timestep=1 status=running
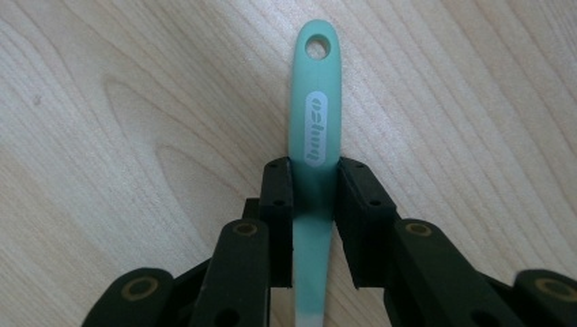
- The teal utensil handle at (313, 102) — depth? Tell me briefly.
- Roughly 83 millimeters from the viewpoint.
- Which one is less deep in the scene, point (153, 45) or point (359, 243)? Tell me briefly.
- Going with point (359, 243).
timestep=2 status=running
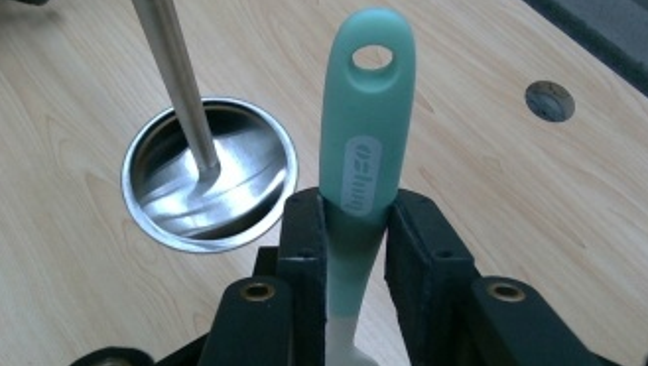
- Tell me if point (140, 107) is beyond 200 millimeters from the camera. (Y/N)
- Y
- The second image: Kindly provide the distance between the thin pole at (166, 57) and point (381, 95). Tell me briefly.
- Looks like 183 millimeters.
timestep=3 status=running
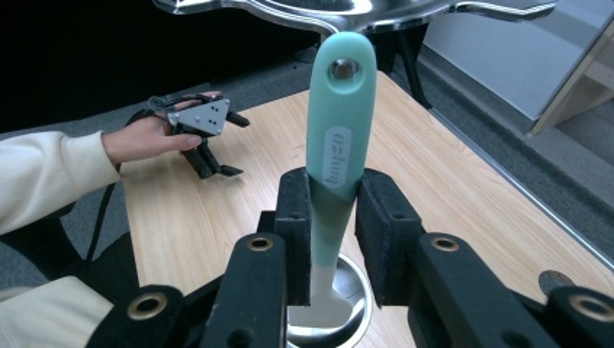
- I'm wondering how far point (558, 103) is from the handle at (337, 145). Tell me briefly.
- 1642 millimeters or so.
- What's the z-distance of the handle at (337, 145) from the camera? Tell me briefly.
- Around 91 millimeters.
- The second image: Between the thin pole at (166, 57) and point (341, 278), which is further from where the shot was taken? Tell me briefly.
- The thin pole at (166, 57) sits farther back.
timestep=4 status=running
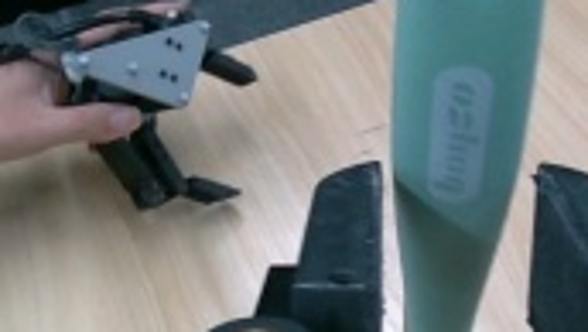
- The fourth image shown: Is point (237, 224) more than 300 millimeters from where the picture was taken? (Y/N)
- Y
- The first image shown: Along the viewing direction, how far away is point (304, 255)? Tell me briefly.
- Looks like 93 millimeters.
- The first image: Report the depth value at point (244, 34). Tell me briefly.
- 100 millimeters or so.
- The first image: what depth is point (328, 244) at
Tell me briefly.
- Its depth is about 92 millimeters.
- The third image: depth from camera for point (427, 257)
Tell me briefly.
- 65 millimeters, roughly.
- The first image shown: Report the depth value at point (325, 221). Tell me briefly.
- 91 millimeters from the camera.
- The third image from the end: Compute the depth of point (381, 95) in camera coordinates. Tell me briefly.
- Close to 83 millimeters.
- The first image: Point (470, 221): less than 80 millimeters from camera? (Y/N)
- N
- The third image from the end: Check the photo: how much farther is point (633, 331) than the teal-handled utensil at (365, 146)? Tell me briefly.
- That's about 243 millimeters.
